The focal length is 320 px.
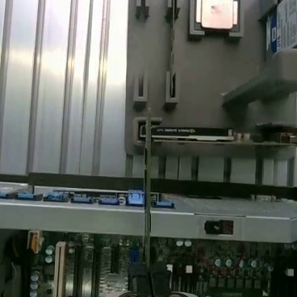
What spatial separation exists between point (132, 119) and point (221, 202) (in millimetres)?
143

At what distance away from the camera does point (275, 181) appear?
39.8cm

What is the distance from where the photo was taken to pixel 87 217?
0.688 feet

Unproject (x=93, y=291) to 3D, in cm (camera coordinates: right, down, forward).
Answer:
(-6.2, 16.1, 35.2)

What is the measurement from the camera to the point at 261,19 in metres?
0.397

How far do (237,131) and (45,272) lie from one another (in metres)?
0.277

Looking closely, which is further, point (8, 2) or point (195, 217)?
point (8, 2)

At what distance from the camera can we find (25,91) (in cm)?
37.5

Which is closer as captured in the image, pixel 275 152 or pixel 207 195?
pixel 207 195

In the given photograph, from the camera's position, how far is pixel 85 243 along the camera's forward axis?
0.356 metres

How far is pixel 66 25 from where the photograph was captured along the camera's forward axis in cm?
38.5

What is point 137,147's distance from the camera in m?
0.379

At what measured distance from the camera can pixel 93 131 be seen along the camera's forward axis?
0.379 m

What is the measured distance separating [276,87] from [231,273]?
0.217 meters

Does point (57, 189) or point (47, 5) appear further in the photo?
point (47, 5)

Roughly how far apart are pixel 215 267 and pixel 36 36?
347 millimetres

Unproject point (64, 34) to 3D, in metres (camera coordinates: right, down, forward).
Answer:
(-0.102, -0.139, 0.384)
